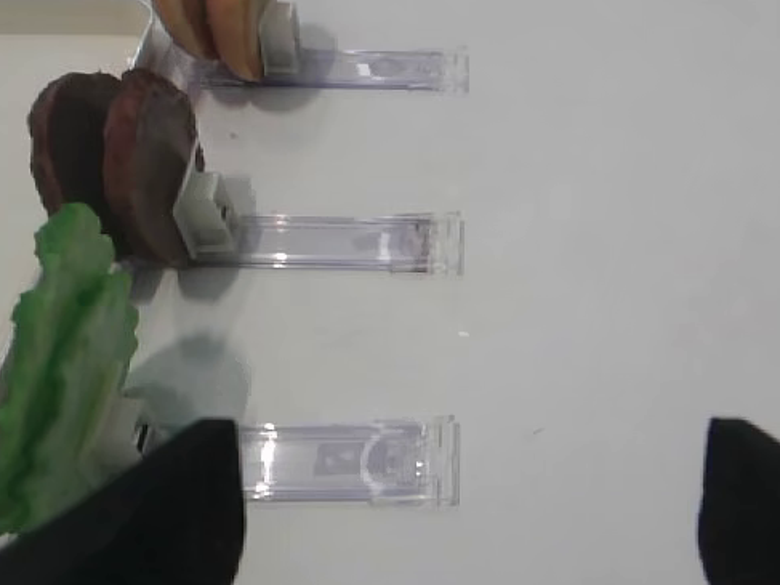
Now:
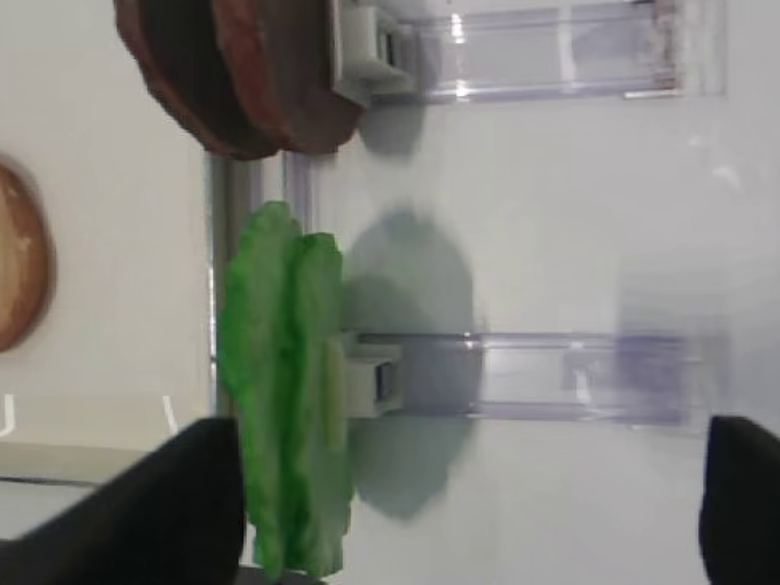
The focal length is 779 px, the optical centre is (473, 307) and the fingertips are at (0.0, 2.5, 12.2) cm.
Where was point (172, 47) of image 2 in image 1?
[64, 137]
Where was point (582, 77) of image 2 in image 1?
[363, 259]
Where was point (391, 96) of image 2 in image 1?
[212, 257]
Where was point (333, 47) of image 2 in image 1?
[180, 186]
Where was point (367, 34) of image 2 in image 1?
[208, 186]
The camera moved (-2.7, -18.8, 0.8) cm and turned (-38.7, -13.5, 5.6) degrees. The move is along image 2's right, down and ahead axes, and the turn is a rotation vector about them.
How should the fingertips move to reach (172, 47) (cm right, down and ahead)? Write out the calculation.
In image 1: (64, 137)
Lens distortion: small
Corrected for the turn = (64, 137) rotated by (38.7, 13.5, -5.6) degrees = (99, -513)
Shift in y = -513 − 47 = -560 px
Pixels from centre = -513 − 307 = -820 px
Depth = (focal length × move down − pixels from centre × move ahead) ÷ shift = (779 × (-18.8) − (-820) × 0.8) ÷ (-560) = (-14645.2 − (-656)) ÷ (-560) = -13989.2 ÷ (-560) = 25.0 cm
Right of the camera = (x − centre x) × depth ÷ focal length = (172 − 473) × 25.0 ÷ 779 = -9.7 cm
Down from the camera = (y − centre y) × depth ÷ focal length = (47 − 307) × 25.0 ÷ 779 = -8.3 cm
Offset = (right, down, depth) − fingertips = (-9.7, -8.3, 25.0) − (0.0, 2.5, 12.2) = (-9.7, -10.8, 12.8) cm
Between the fingers? no
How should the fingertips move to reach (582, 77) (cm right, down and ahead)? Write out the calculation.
In image 1: (363, 259)
Lens distortion: small
Corrected for the turn = (363, 259) rotated by (38.7, 13.5, -5.6) degrees = (511, -392)
Shift in y = -392 − 77 = -469 px
Pixels from centre = -392 − 307 = -699 px
Depth = (focal length × move down − pixels from centre × move ahead) ÷ shift = (779 × (-18.8) − (-699) × 0.8) ÷ (-469) = (-14645.2 − (-559.2)) ÷ (-469) = -14086 ÷ (-469) = 30.0 cm
Right of the camera = (x − centre x) × depth ÷ focal length = (582 − 473) × 30.0 ÷ 779 = 4.2 cm
Down from the camera = (y − centre y) × depth ÷ focal length = (77 − 307) × 30.0 ÷ 779 = -8.9 cm
Offset = (right, down, depth) − fingertips = (4.2, -8.9, 30.0) − (0.0, 2.5, 12.2) = (4.2, -11.4, 17.8) cm
Between the fingers? no
